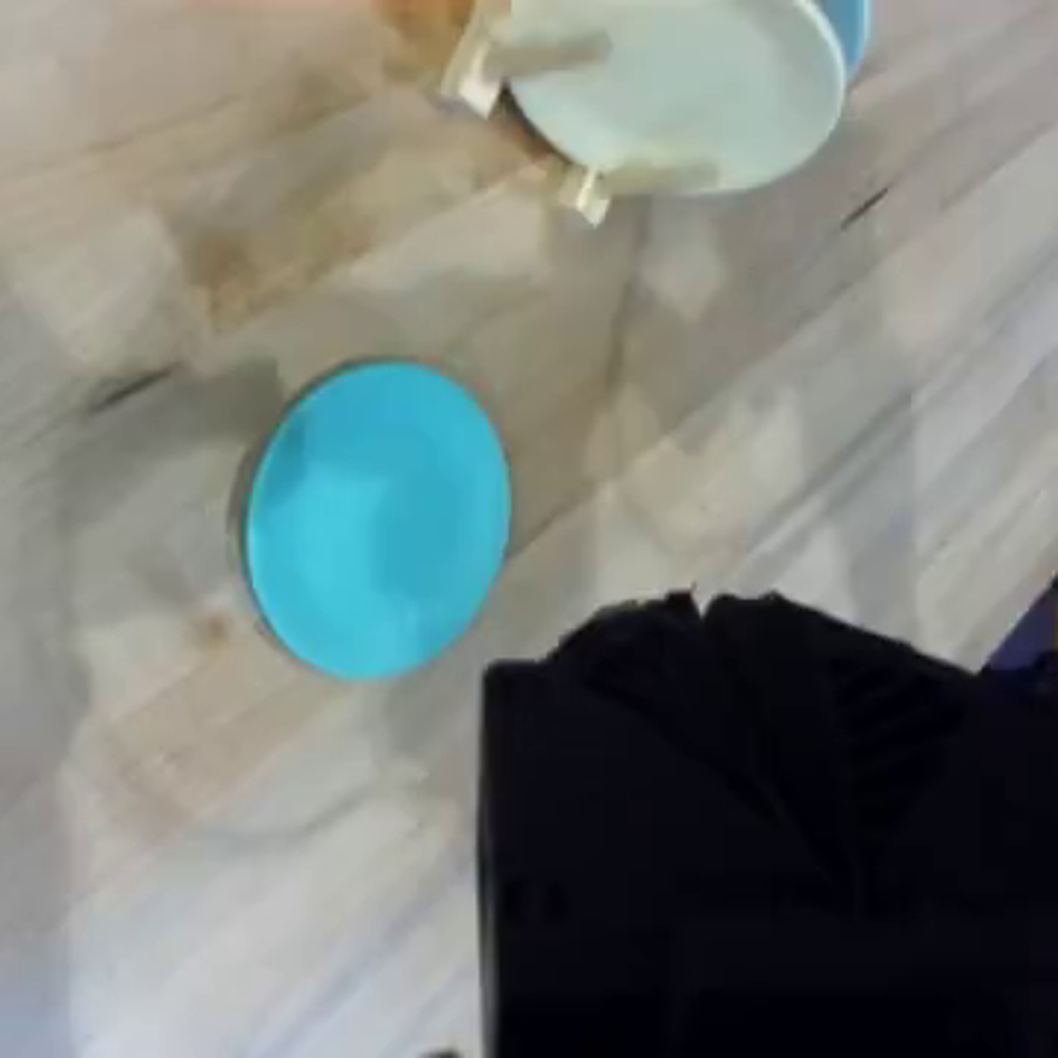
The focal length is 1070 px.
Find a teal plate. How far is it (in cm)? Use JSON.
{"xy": [377, 509], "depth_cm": 38.5}
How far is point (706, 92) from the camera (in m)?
0.355
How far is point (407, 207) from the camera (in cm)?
37.8
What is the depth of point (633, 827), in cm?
13.7
